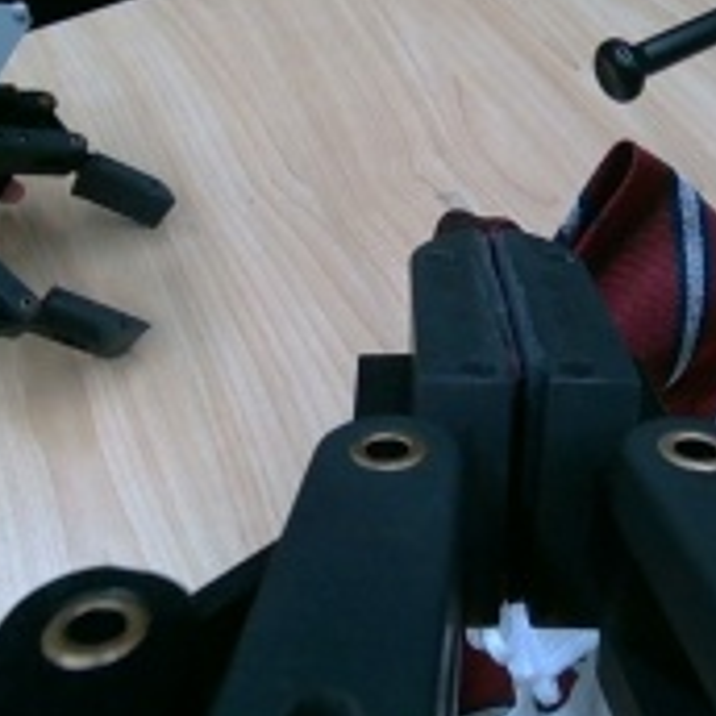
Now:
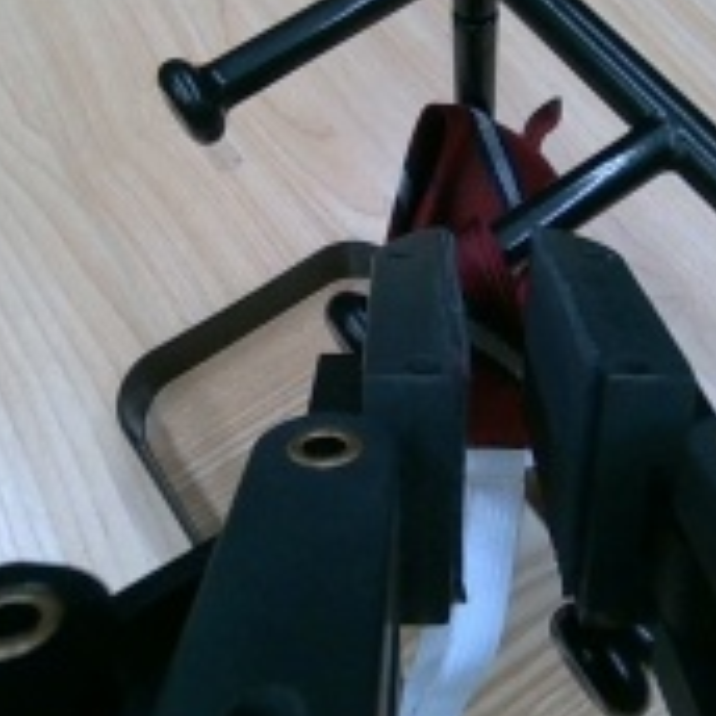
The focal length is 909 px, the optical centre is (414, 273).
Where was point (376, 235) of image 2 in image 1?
hidden
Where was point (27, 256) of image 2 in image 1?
[291, 279]
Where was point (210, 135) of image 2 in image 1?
[633, 92]
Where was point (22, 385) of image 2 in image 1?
[285, 382]
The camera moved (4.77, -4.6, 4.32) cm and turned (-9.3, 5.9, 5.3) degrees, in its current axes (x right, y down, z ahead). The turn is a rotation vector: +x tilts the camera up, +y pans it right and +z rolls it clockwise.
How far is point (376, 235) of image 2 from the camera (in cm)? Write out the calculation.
Match in image 1: hidden, so can't triangulate
Depth: about 33.0 cm
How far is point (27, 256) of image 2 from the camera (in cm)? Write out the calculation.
Match in image 1: (291, 279)
Lens distortion: small
Corrected for the turn = (291, 279) rotated by (9.3, -5.9, -5.3) degrees = (186, 145)
Disparity in x = 186 - 27 = 159 px
Pixels from centre = 186 - 414 = -228 px
Depth = (focal length * move right - pixels from centre * move ahead) / disparity = (909 * 4.77 - (-228) * 4.32) / 159 = (4335.93 - (-984.96)) / 159 = 5320.89 / 159 = 33.5 cm
